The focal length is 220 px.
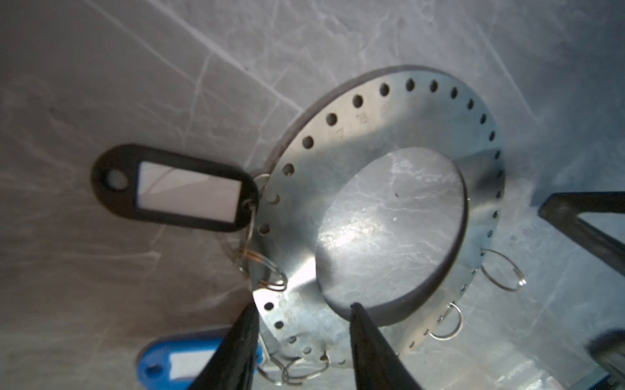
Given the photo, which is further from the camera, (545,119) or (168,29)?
(545,119)

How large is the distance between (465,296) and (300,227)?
0.426 feet

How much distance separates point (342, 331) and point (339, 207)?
6.4cm

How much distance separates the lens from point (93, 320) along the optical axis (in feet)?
0.257

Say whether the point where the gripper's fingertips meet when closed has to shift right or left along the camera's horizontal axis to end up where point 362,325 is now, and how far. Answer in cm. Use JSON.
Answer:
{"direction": "right", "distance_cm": 2.1}

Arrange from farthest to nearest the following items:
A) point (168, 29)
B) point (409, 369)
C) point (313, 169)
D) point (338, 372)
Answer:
point (409, 369)
point (338, 372)
point (313, 169)
point (168, 29)

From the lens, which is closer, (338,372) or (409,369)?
(338,372)

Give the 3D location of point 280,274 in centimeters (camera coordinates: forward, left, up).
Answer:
(9.2, 1.0, -3.3)

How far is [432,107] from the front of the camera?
9.3 cm

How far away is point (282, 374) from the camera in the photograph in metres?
0.113

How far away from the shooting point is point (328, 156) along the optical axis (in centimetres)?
8.5

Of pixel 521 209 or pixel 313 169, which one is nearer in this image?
pixel 313 169

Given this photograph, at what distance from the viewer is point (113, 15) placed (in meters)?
0.057

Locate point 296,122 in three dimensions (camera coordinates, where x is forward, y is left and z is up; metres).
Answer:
(0.078, 0.003, 0.023)

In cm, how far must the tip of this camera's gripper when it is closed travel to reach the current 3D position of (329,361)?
4.3

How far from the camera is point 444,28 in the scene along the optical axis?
8.4 cm

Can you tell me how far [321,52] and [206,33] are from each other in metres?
0.036

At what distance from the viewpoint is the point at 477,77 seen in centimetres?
9.5

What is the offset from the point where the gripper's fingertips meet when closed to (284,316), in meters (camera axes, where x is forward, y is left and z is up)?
(0.006, 0.009, -0.003)

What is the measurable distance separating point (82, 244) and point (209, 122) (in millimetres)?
55

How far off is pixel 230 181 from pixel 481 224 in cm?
13.8

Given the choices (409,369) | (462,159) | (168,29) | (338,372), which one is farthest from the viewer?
(409,369)

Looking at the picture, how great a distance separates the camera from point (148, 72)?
62mm

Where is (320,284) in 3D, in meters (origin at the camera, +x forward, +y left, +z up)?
(0.104, -0.008, -0.042)

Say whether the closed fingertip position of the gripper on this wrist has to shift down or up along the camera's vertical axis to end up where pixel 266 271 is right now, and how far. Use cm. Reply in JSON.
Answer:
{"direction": "up", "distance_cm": 2.0}

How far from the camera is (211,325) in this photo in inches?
3.67

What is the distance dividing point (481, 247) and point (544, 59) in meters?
0.094
